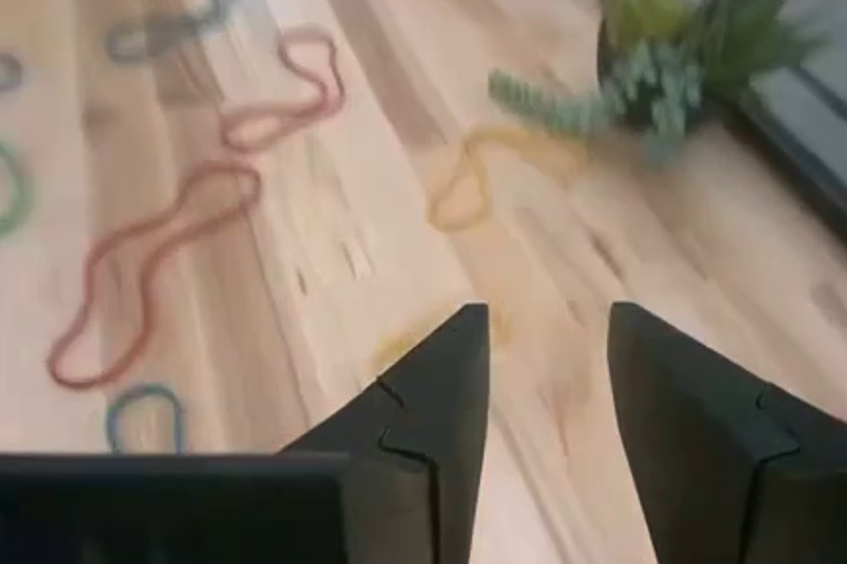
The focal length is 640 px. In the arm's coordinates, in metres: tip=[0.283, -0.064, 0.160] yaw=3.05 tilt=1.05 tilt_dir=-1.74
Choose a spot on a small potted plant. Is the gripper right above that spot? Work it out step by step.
Small potted plant: pixel (685, 49)
Spot straight below the gripper: (453, 558)
Gap right in the image: about 0.118 m
Gap up in the image: about 0.256 m
Image right, in the arm's axes = (cos(yaw), sin(yaw)) = (cos(3.05), sin(3.05)) = (-0.996, 0.091)
Image up, in the arm's axes = (-sin(yaw), cos(yaw)) = (-0.091, -0.996)
Move = gap right * image right + gap up * image up = 0.118 * (-0.996, 0.091) + 0.256 * (-0.091, -0.996) = (-0.141, -0.244) m
New position = tip + move = (0.283, -0.064) + (-0.141, -0.244) = (0.142, -0.308) m
Distance to move = sqrt((-0.141)^2 + (-0.244)^2) = 0.282 m
Lined up (within 0.02 m)? 0.282 >= 0.02, so no
